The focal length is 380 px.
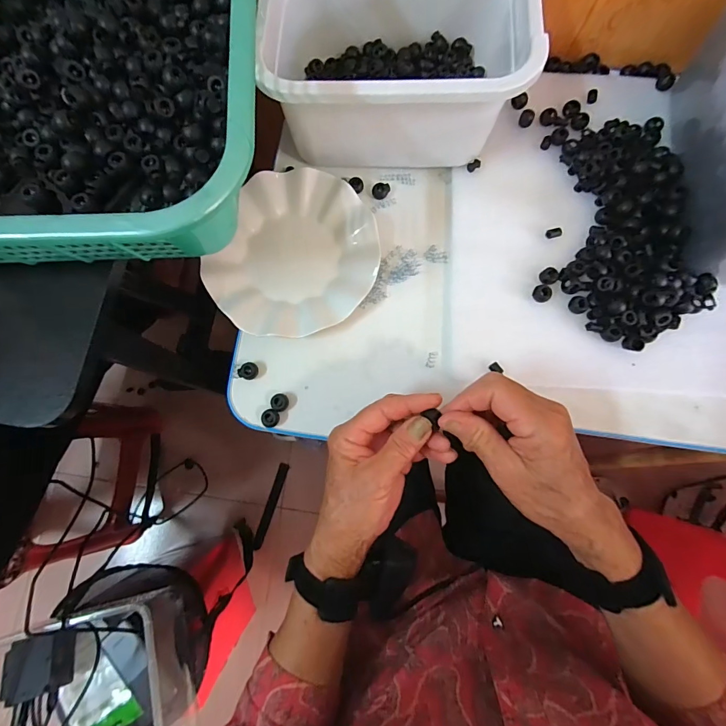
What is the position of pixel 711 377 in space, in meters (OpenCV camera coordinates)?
(0.348, 0.013, 0.399)

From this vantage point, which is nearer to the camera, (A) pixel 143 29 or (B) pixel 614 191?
(A) pixel 143 29

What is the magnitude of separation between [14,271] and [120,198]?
0.409ft

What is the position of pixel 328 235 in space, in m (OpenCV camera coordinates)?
(-0.040, -0.142, 0.411)

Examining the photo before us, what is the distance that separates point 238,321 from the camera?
1.213ft

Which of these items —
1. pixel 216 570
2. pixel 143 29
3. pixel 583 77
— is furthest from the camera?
pixel 216 570

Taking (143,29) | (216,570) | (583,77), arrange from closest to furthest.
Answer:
(143,29)
(583,77)
(216,570)

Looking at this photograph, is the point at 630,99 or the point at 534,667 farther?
the point at 630,99

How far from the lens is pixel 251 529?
986 mm

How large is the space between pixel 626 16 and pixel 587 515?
519mm

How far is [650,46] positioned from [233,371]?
0.60 metres

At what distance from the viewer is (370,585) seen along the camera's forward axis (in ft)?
1.07

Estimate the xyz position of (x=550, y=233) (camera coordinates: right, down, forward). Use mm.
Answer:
(196, -138, 404)

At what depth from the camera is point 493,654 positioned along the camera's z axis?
0.31 metres

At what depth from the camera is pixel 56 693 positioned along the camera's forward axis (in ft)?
1.86

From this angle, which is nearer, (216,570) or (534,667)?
(534,667)

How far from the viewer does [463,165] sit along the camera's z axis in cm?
42.4

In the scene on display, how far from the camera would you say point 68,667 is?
586 millimetres

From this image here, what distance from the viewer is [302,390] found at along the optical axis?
383 mm

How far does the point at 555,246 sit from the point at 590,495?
0.26 m

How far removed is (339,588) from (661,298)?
1.259ft

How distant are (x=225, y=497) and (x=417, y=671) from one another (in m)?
0.81

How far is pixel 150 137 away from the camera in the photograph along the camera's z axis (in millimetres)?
282
